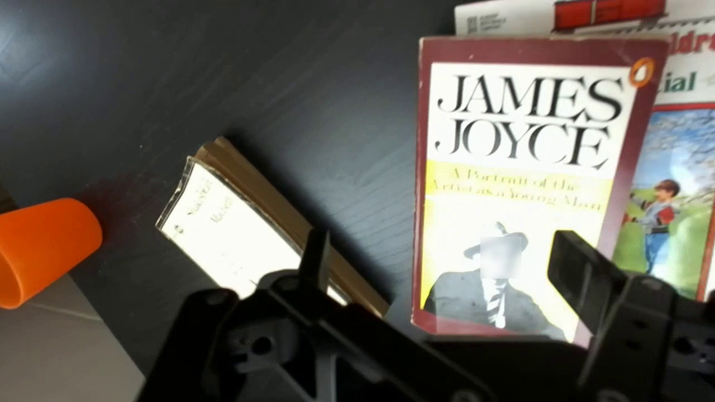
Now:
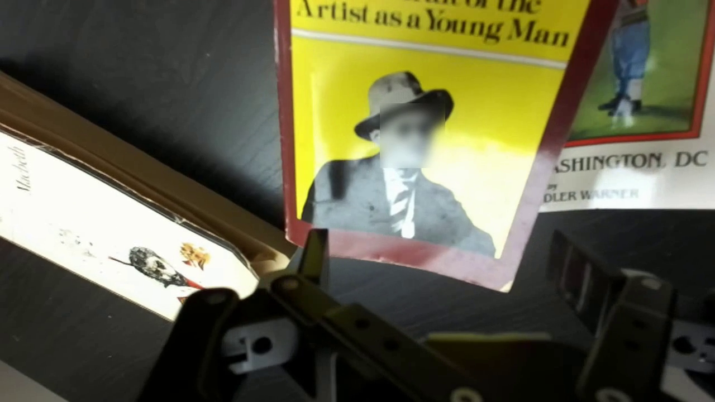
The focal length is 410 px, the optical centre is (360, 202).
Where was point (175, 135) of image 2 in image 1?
[331, 213]
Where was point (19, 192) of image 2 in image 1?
[210, 221]
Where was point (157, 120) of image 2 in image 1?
[323, 201]
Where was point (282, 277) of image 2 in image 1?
on the gripper
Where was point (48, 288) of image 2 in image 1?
[179, 284]
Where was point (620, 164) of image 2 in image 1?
hidden
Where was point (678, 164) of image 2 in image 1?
hidden
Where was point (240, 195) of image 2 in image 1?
[359, 263]
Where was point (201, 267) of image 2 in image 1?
hidden
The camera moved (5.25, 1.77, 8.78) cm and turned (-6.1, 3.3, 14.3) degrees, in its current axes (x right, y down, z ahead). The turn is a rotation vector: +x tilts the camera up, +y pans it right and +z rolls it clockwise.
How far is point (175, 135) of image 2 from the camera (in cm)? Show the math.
In image 1: (331, 213)
Lens distortion: small
Corrected for the turn = (331, 213) rotated by (6.1, -3.3, -14.3) degrees = (305, 180)
Parallax in x = 305 - 175 = 130 px
Pixels from centre = 305 - 360 = -55 px
Depth = (focal length × move right - pixels from centre × move ahead) / parallax = (410 × 5.25 - (-55) × 8.78) / 130 = (2152.5 - (-482.9)) / 130 = 2635.4 / 130 = 20.3 cm
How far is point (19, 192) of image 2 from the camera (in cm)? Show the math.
In image 1: (210, 221)
Lens distortion: small
Corrected for the turn = (210, 221) rotated by (6.1, -3.3, -14.3) degrees = (188, 218)
Parallax in x = 188 - 19 = 169 px
Pixels from centre = 188 - 360 = -172 px
Depth = (focal length × move right - pixels from centre × move ahead) / parallax = (410 × 5.25 - (-172) × 8.78) / 169 = (2152.5 - (-1510.16)) / 169 = 3662.66 / 169 = 21.7 cm
